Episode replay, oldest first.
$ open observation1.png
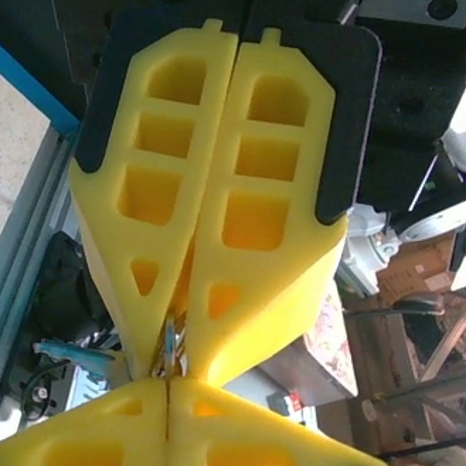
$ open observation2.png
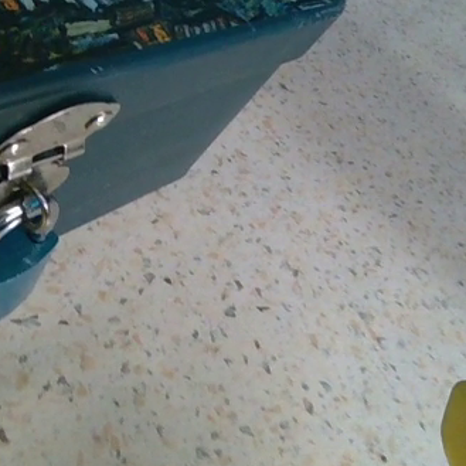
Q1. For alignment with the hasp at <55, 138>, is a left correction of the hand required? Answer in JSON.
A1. {"result": true}

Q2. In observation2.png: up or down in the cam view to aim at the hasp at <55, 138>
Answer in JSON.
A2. {"result": "up"}

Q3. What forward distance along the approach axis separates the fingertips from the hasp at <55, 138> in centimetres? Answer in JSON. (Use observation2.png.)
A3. {"result_cm": 1.1}

